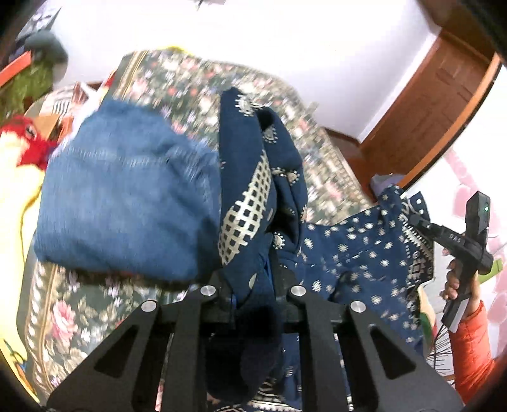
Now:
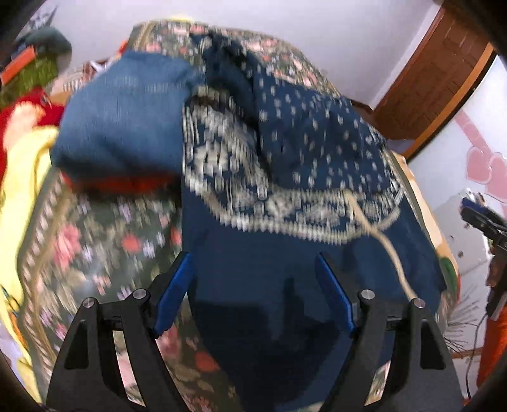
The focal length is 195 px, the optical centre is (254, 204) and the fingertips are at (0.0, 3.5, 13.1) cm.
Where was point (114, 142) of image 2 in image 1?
[94, 250]
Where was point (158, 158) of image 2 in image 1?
[142, 267]
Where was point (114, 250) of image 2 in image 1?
[108, 332]
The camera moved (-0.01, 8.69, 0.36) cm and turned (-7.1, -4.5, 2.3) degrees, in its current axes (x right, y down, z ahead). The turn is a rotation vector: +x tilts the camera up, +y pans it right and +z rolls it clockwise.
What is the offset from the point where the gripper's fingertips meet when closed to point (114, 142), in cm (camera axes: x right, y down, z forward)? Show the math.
Match in image 1: (94, 250)
Lens distortion: too large to triangulate
Depth: about 14.1 cm
Right of the camera: about -13.1 cm
Down from the camera: about -5.8 cm
From the fingertips = (right, down, depth) - fingertips = (-13.1, -5.8, 14.1) - (0.0, 3.5, 13.1) = (-13.1, -9.3, 1.0) cm
Between the fingers? no
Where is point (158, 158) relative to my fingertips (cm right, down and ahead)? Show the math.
Match in image 1: (142, 267)
Lens distortion: too large to triangulate
Depth: about 16.7 cm
Right of the camera: about -9.1 cm
Down from the camera: about -4.4 cm
From the fingertips = (right, down, depth) - fingertips = (-9.1, -4.4, 16.7) - (0.0, 3.5, 13.1) = (-9.1, -7.9, 3.6) cm
Between the fingers? no
